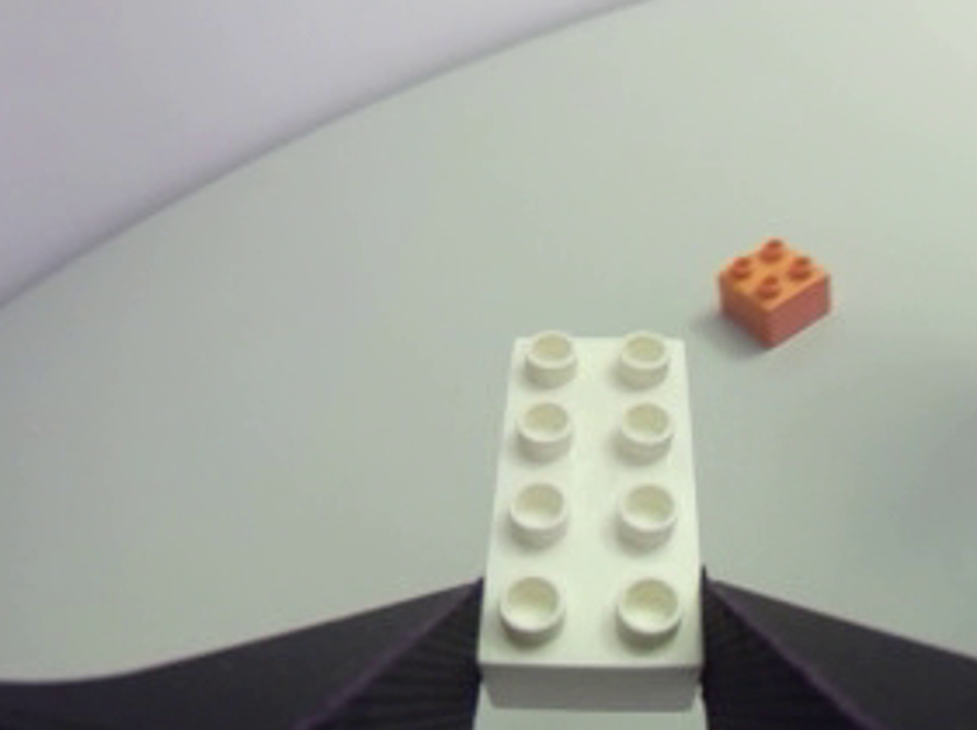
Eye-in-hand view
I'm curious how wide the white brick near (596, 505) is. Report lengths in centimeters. 3.1 cm.
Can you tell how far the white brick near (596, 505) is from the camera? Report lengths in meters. 0.119 m.
